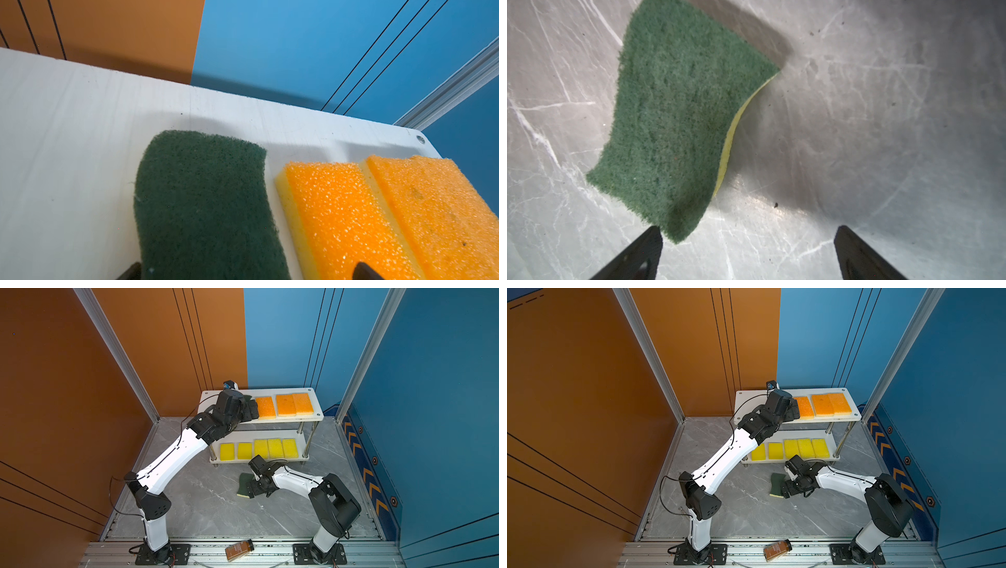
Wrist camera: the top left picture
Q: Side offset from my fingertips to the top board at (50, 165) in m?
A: 0.104 m left
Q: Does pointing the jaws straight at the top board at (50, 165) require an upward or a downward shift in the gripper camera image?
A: Up
